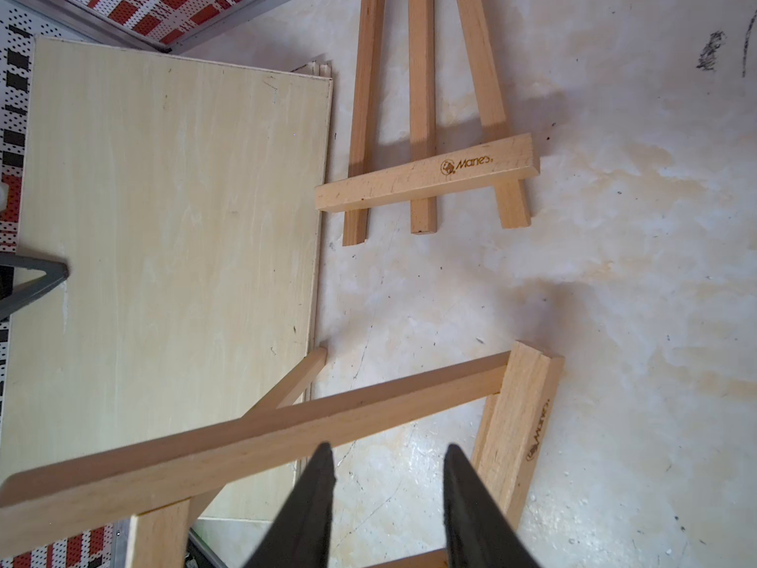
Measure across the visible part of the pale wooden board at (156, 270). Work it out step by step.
Real size ≈ 25.2 cm
Edge pixels: (68, 263), (315, 284)
Apparent size = √((315 - 68)² + (284 - 263)²) = 248 px
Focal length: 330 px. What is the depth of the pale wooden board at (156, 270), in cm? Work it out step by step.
Distance from the camera = focal length · real size / apparent size = 330 · 25.2 / 248 = 33.5 cm
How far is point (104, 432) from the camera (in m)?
0.344
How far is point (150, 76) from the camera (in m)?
0.339
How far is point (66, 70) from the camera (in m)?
0.331
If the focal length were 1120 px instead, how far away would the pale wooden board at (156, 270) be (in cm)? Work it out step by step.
Distance from the camera = focal length · real size / apparent size = 1120 · 25.2 / 248 = 113.8 cm
